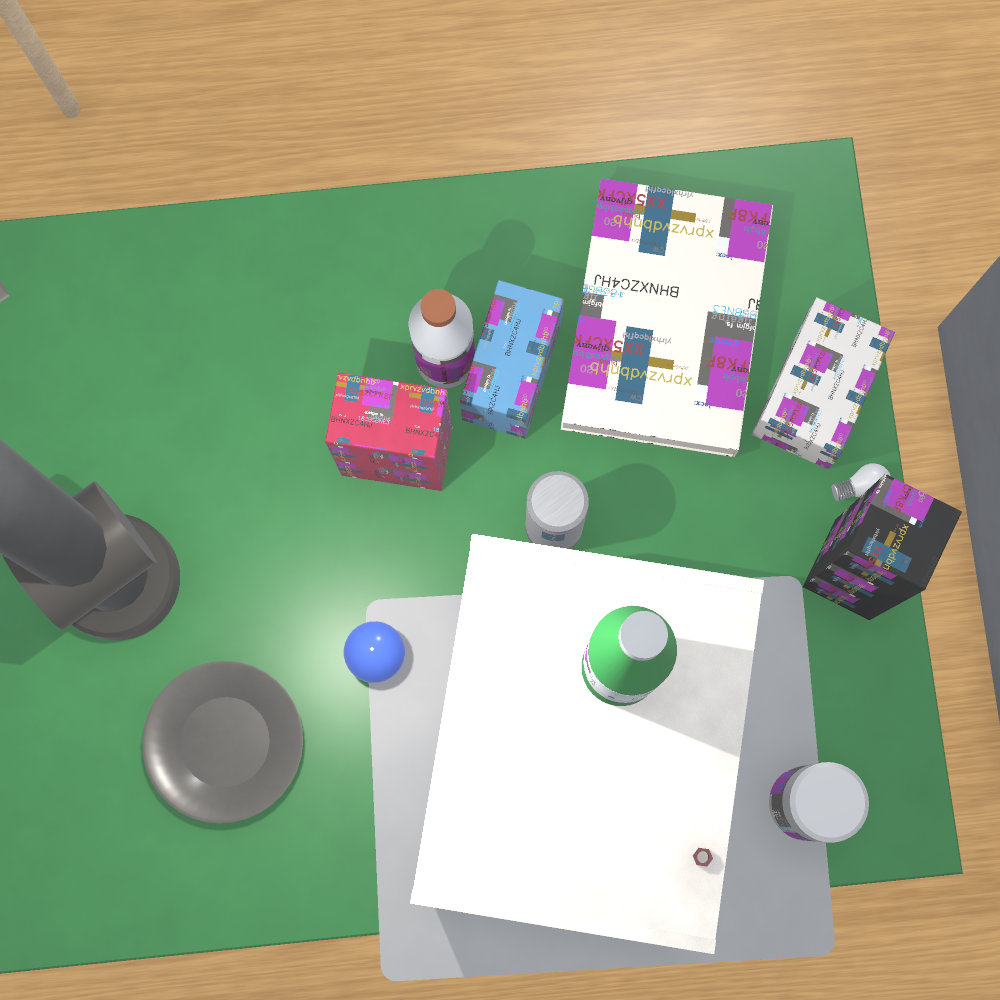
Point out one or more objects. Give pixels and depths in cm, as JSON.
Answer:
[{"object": "book", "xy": [668, 318], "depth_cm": 156.1}, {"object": "box", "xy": [882, 548], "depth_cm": 133.5}]

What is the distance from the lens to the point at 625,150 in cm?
244.5

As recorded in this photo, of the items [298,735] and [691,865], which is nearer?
[691,865]

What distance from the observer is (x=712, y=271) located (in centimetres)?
156.9

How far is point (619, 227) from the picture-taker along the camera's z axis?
5.177ft

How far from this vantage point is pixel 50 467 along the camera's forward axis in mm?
1569

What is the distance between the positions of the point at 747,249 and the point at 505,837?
0.628 meters

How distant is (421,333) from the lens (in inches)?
57.20

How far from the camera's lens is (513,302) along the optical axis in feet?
4.973

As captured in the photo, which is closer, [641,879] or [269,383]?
[641,879]

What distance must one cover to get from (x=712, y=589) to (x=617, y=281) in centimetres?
39.6

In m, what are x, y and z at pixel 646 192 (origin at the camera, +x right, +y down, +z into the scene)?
(0.139, -0.292, 1.584)

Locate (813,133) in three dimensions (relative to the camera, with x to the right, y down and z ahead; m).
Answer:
(0.460, -0.538, 2.448)

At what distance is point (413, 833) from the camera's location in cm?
150.3

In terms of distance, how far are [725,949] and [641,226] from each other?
66.9 cm

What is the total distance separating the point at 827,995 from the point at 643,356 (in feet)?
3.541

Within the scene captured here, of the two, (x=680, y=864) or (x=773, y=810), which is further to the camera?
(x=773, y=810)

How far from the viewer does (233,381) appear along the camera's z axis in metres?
1.583
